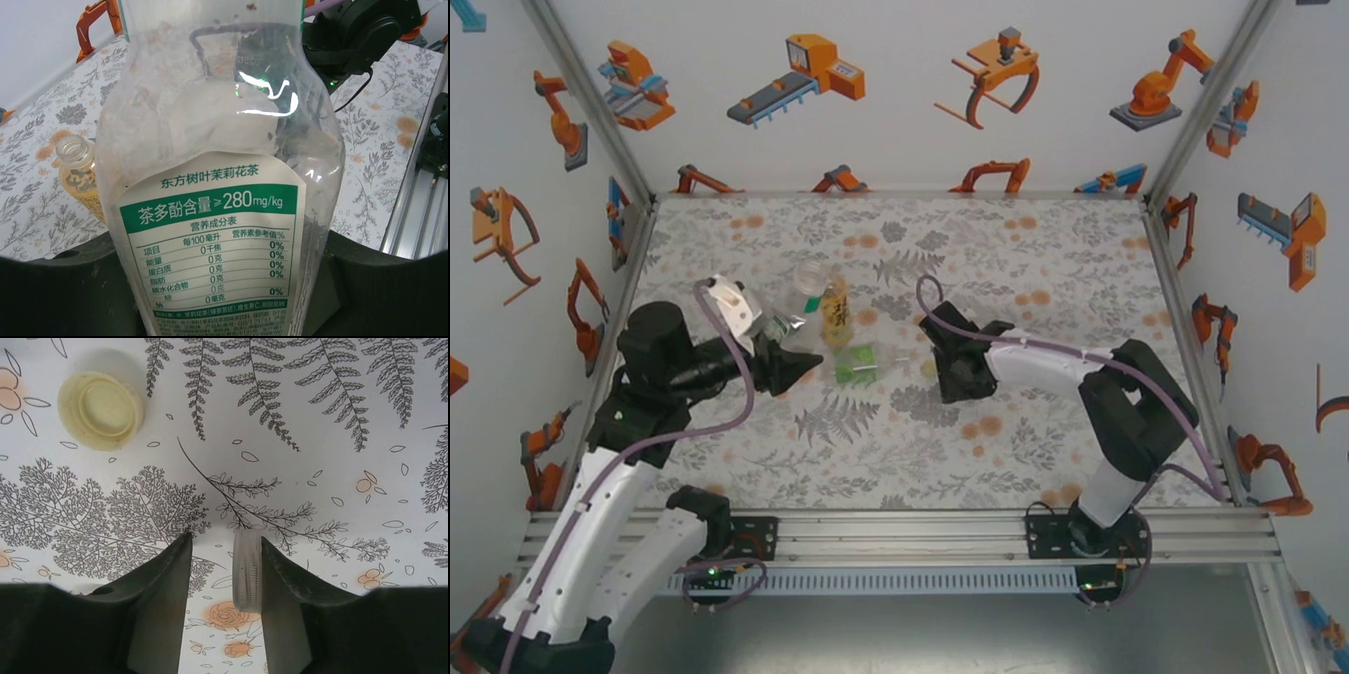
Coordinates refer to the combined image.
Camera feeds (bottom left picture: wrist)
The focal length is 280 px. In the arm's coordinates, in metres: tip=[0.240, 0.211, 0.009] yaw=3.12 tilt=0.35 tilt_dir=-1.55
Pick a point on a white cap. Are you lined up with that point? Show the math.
White cap: at (246, 572)
Where the gripper would land: (221, 538)
Offset right in the image ≈ 0.012 m
Offset up in the image ≈ -0.001 m
Image right, in the arm's axes = (cos(yaw), sin(yaw)) = (cos(3.12), sin(3.12)) = (-1.000, 0.022)
Image up, in the arm's axes = (-sin(yaw), cos(yaw)) = (-0.022, -1.000)
Move = offset right · image right + offset up · image up = 0.012 · (-1.000, 0.022) + (-0.001) · (-0.022, -1.000) = (-0.012, 0.001) m
Goal = tip + move = (0.240, 0.211) + (-0.012, 0.001) = (0.228, 0.212) m
Distance to move = √((-0.012)² + 0.001²) = 0.012 m
Lined up (within 0.02 m)? 0.012 < 0.02, so yes
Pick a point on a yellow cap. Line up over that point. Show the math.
Yellow cap: at (102, 410)
Where the gripper would land: (221, 538)
Offset right in the image ≈ -0.050 m
Offset up in the image ≈ 0.068 m
Image right, in the arm's axes = (cos(yaw), sin(yaw)) = (cos(3.12), sin(3.12)) = (-1.000, 0.022)
Image up, in the arm's axes = (-sin(yaw), cos(yaw)) = (-0.022, -1.000)
Move = offset right · image right + offset up · image up = -0.050 · (-1.000, 0.022) + 0.068 · (-0.022, -1.000) = (0.049, -0.069) m
Goal = tip + move = (0.240, 0.211) + (0.049, -0.069) = (0.289, 0.142) m
Distance to move = √(0.049² + (-0.069)²) = 0.085 m
Lined up before the move (within 0.02 m)? 0.085 ≥ 0.02, so no
